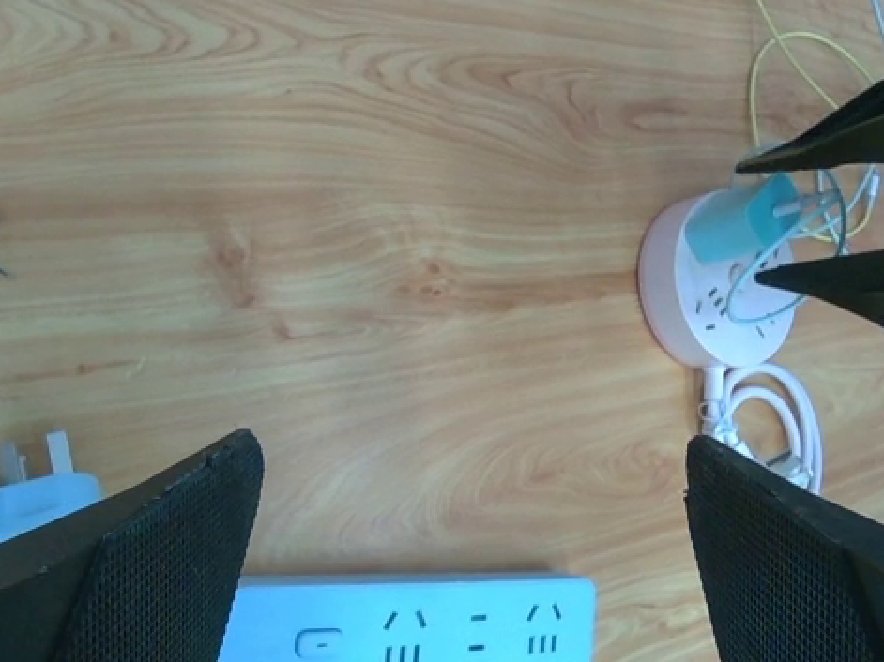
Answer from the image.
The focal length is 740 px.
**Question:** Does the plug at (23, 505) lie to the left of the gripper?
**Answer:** yes

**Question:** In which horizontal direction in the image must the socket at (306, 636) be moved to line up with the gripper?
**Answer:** right

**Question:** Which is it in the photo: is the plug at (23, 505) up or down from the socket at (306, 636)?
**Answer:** up

